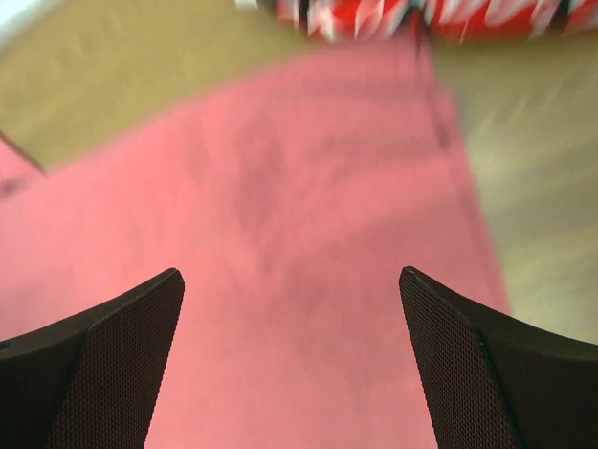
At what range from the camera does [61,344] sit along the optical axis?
0.08 m

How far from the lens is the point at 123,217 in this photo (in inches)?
14.51

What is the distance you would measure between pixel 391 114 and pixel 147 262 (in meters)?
0.26

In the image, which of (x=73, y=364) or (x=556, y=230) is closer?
(x=73, y=364)

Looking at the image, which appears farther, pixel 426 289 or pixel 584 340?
pixel 584 340

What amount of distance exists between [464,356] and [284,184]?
9.41 inches

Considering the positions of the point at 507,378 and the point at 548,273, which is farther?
the point at 548,273

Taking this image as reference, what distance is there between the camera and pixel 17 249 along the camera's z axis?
418mm

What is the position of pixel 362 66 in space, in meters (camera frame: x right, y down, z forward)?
(0.049, -0.122, 0.289)

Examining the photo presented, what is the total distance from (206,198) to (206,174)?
2.1cm

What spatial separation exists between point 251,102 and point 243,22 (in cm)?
6.9

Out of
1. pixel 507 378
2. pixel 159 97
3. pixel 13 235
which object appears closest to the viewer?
pixel 507 378

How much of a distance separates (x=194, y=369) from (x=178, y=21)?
31.9 centimetres

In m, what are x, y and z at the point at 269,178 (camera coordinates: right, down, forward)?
(-0.025, -0.039, 0.318)

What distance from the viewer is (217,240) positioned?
1.103 feet

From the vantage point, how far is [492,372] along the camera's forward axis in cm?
7.6

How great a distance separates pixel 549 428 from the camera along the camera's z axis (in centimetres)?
6.1

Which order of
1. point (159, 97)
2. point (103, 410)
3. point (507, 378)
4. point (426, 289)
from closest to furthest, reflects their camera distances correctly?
1. point (507, 378)
2. point (103, 410)
3. point (426, 289)
4. point (159, 97)

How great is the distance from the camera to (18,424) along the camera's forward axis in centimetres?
6.6

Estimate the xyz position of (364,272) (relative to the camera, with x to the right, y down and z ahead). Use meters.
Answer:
(0.051, 0.038, 0.295)

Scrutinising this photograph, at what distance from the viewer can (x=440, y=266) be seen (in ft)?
0.91

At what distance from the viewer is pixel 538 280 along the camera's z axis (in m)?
0.26

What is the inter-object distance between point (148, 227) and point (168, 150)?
0.07 m
